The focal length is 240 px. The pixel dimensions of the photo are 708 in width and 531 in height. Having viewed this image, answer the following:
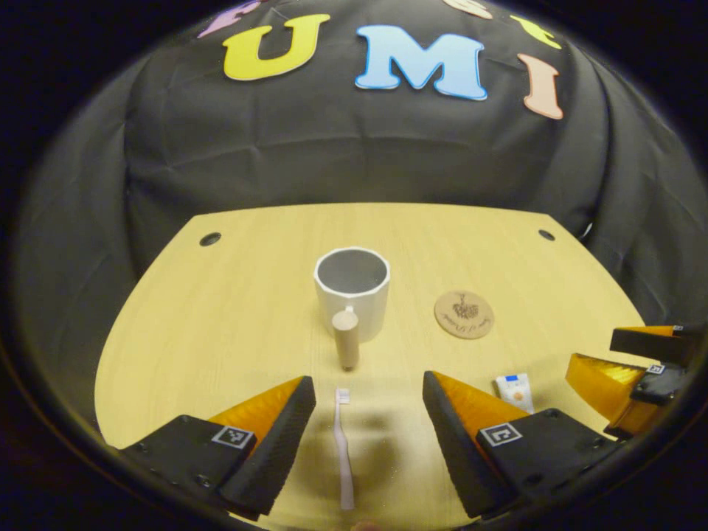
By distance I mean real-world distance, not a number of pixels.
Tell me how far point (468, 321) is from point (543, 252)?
0.36 m

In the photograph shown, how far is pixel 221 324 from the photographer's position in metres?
0.32

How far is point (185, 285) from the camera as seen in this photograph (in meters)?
0.38

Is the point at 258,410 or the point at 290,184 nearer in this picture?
the point at 258,410

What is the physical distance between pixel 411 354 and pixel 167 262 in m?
0.57

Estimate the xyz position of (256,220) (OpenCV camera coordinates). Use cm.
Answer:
(-25.6, -13.5, 57.2)

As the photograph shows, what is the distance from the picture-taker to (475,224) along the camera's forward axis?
553 millimetres

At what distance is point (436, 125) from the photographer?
1.698ft

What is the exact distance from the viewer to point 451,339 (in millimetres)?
299

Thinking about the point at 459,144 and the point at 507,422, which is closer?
the point at 507,422

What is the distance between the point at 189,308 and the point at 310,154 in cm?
51.9

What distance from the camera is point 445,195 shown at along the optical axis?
2.171 feet

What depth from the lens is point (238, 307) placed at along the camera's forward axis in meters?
0.35

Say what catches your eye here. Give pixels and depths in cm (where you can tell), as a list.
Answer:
- coaster (463,314): 32.9 cm
- white cup (352,293)
- toothpaste (515,390): 20.1 cm
- pale toothbrush (341,442): 18.8 cm
- light wooden desk (222,332): 30.5 cm

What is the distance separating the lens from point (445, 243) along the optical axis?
1.588ft

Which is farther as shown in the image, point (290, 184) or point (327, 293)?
point (290, 184)

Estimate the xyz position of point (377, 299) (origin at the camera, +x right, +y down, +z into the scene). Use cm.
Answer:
(2.5, 4.1, 24.8)

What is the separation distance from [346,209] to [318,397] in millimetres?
500
